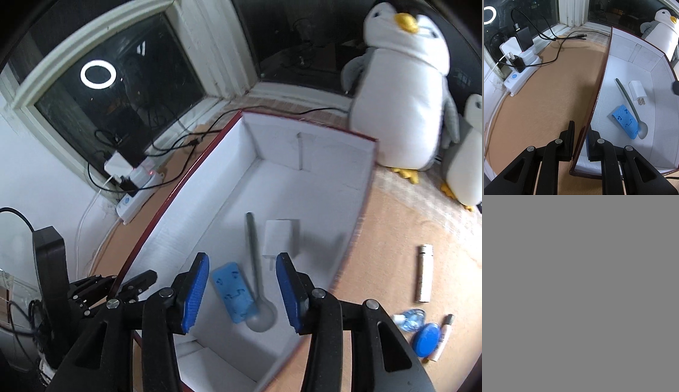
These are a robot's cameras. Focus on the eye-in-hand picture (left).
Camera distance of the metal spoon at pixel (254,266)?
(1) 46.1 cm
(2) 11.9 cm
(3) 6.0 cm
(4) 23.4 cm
4

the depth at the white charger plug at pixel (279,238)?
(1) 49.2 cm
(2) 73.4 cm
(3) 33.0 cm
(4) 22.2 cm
4

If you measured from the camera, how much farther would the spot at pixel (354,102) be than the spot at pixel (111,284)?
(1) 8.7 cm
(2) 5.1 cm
2

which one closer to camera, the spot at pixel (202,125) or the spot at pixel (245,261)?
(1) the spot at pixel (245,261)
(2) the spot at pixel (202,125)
1

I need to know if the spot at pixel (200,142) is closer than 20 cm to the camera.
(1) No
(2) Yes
1

